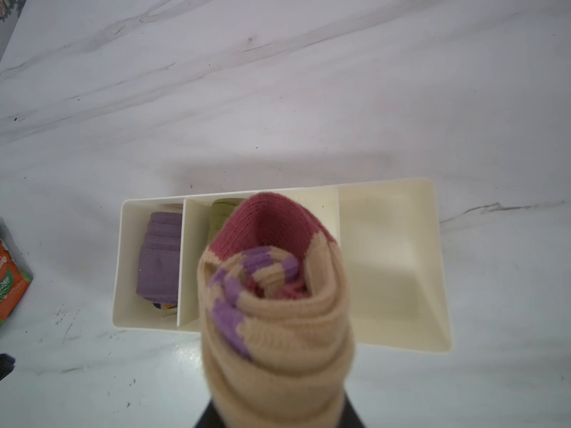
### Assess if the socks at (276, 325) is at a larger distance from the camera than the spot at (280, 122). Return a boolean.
false

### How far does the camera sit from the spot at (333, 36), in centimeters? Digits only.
29.2

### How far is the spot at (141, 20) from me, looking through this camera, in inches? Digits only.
14.3

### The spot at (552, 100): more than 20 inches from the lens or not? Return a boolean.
false

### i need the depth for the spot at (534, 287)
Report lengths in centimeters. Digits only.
22.4

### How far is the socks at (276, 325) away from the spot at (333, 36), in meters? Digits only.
0.333

